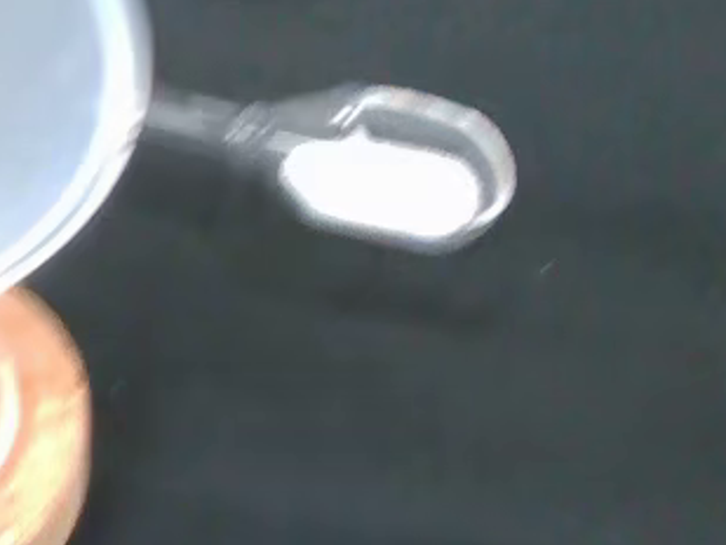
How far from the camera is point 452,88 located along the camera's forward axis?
40.9 centimetres

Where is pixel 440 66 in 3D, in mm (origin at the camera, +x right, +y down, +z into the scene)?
(22, -58, 412)

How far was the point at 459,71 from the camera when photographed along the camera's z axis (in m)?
0.412

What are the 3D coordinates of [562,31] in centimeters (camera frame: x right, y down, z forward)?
(5.7, -7.0, 42.6)

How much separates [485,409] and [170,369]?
0.259 feet

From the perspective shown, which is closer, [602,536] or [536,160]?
[602,536]

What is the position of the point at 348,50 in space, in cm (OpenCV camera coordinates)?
(-0.4, -6.3, 41.0)

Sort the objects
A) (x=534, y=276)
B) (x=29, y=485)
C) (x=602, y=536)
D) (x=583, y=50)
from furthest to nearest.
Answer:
(x=583, y=50) > (x=534, y=276) > (x=602, y=536) > (x=29, y=485)

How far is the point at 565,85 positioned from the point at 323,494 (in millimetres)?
146

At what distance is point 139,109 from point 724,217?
0.161 metres

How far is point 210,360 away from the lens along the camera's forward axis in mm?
353

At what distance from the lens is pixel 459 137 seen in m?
0.382

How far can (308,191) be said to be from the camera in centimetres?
37.5

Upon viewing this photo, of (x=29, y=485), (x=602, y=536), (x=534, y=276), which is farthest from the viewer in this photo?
(x=534, y=276)

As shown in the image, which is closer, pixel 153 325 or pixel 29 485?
pixel 29 485

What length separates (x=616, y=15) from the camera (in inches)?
17.05

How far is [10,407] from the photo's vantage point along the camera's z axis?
0.303m

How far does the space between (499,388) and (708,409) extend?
0.175 feet

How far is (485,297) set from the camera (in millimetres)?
376

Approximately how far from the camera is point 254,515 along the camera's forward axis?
0.334 m

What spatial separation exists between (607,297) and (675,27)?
98 mm

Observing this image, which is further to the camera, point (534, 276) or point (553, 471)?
point (534, 276)

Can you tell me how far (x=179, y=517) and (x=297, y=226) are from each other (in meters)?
0.087
